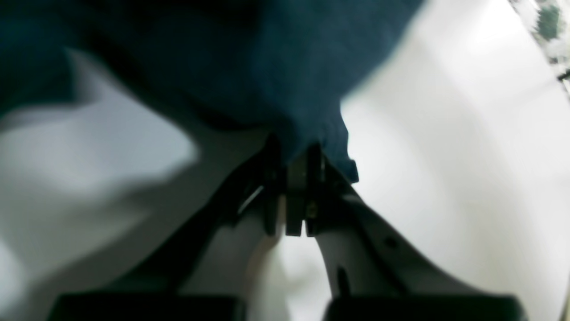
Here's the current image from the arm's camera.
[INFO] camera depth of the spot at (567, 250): 22.1 cm
